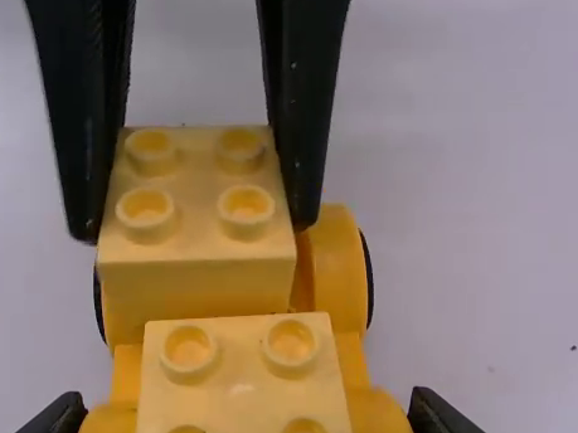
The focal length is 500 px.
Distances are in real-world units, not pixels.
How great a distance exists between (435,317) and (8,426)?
108 mm

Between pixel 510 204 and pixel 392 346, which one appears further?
pixel 510 204

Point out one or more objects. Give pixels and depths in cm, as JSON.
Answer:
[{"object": "brick", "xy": [198, 215], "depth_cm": 8.4}]

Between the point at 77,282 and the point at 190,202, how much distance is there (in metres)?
0.068

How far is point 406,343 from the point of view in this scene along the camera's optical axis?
0.126m

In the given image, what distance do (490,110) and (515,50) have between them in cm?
5.3

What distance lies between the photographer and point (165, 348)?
76mm

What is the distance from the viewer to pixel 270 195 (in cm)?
8.5

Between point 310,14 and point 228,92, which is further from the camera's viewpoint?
point 228,92

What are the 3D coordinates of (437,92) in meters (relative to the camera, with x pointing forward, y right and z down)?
(0.206, 0.059, -0.050)

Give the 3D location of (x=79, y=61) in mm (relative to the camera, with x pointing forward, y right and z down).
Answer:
(73, -32, -24)

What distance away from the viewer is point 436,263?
0.145 m

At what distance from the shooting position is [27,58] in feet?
0.713

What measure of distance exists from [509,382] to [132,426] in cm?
9.0

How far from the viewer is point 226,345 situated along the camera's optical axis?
78mm

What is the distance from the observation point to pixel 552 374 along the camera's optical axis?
0.122 metres

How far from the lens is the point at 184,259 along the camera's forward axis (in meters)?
0.078

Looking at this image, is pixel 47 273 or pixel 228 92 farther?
pixel 228 92
